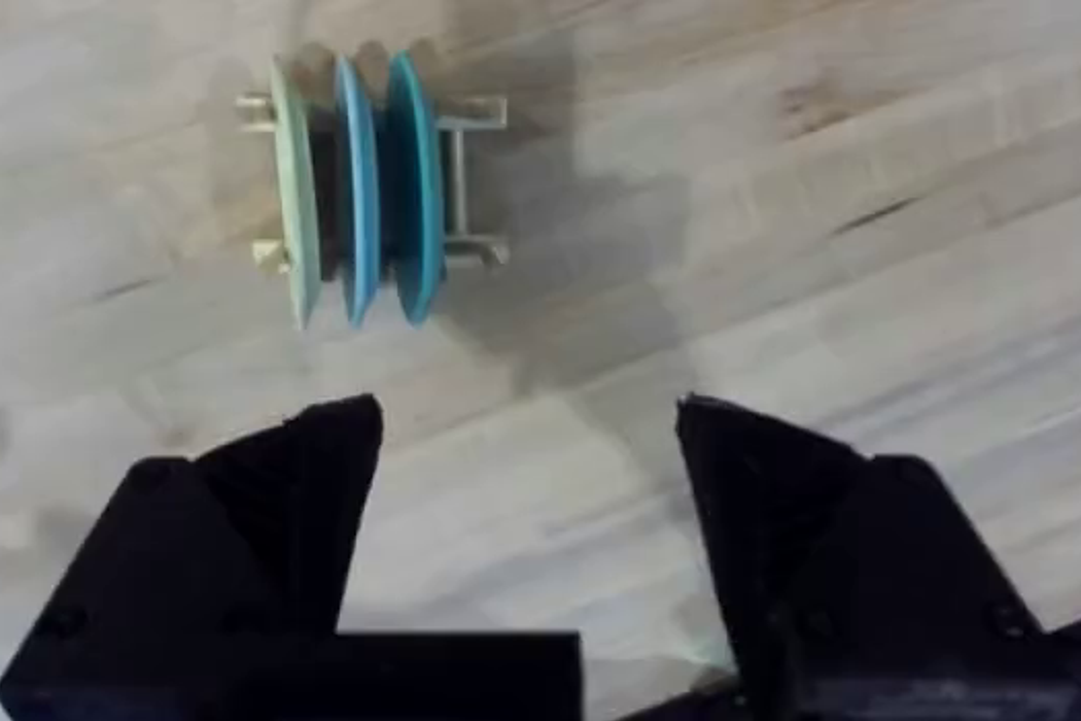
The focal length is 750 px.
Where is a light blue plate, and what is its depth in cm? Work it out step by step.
Position in the image: (359, 165)
Edges: (357, 72), (360, 322)
Apparent span = √((360 - 357)² + (322 - 72)²) = 250 px
Physical span ≈ 9.5 cm
Depth = focal length × physical span / apparent span = 750 × 9.5 / 250 = 28.5 cm
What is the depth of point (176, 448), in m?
0.411
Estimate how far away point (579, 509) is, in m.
0.458
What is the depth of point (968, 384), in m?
0.472
